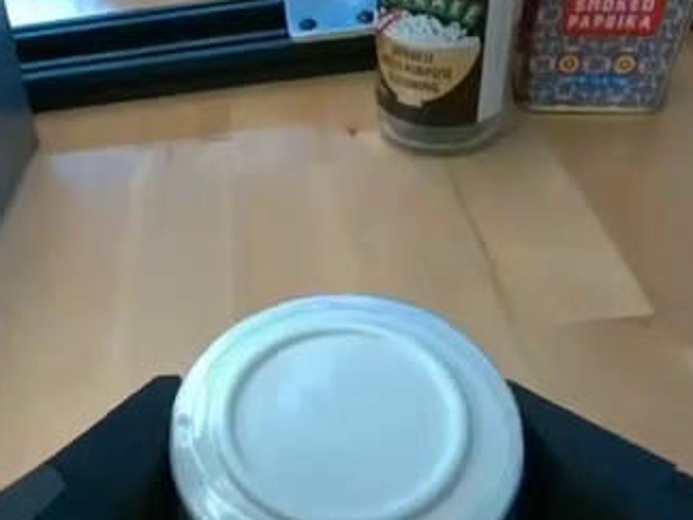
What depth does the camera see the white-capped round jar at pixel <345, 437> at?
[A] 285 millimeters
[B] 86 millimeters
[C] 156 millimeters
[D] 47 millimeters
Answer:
B
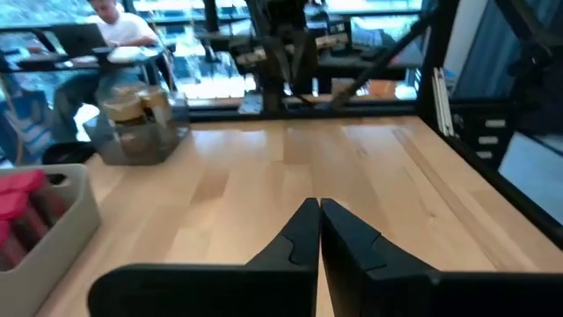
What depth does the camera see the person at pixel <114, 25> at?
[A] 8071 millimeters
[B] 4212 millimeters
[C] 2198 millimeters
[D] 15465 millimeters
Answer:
C
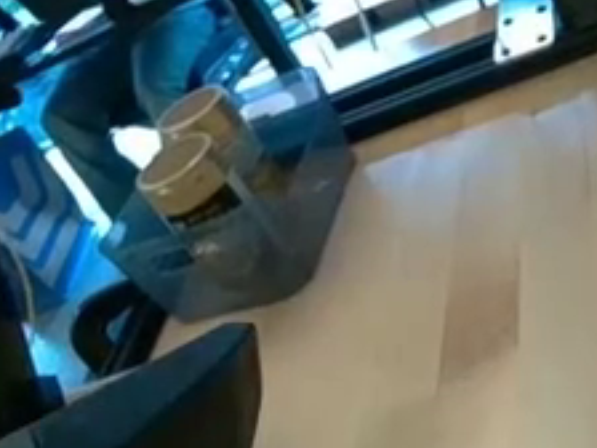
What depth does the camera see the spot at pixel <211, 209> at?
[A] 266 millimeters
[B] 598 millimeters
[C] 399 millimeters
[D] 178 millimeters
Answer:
B
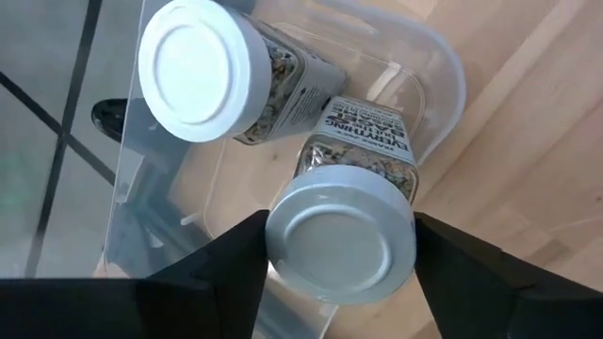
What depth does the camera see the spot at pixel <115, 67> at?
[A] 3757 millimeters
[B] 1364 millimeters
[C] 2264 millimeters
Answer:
B
